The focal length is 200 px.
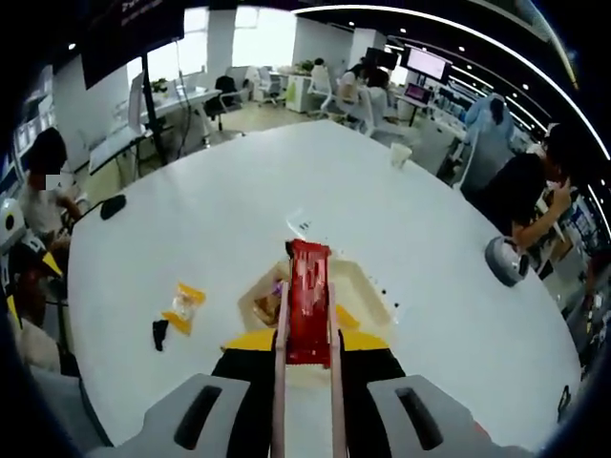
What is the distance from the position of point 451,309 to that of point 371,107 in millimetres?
1669

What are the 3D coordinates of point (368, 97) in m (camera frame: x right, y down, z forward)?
(0.493, -1.155, 1.352)

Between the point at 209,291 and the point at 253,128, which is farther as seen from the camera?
the point at 253,128

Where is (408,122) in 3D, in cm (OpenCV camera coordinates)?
(133.7, -153.0, 218.2)

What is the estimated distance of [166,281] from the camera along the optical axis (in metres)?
0.285

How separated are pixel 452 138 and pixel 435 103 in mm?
4273

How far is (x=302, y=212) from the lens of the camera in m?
0.430

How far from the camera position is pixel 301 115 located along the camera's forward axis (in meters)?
3.154

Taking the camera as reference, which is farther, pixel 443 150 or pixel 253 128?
pixel 253 128

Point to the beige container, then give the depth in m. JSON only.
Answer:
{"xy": [368, 285], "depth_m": 0.299}

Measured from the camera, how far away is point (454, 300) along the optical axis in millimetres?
323

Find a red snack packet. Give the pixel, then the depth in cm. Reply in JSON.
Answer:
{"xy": [309, 296], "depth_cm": 12.5}

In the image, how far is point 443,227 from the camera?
46.4 cm

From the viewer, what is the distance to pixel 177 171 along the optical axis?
1.630 feet

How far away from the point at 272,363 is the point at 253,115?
12.291 ft

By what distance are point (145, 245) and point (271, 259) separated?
10.95 inches

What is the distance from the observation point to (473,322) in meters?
0.287

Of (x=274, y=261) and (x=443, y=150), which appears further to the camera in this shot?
(x=443, y=150)

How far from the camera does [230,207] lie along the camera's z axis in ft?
1.365

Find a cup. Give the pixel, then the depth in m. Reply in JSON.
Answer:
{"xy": [399, 155], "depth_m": 0.588}
